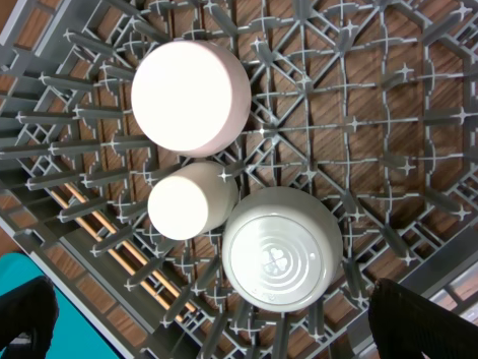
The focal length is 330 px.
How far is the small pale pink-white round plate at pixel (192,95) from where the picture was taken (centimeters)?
29.7 cm
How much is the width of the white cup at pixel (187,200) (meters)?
0.060 m
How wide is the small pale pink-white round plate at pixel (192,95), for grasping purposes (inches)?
4.5 in
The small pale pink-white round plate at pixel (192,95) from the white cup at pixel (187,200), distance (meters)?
0.095 m
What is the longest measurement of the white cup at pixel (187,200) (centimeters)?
8.8 cm
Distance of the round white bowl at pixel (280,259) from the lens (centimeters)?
28.6 cm
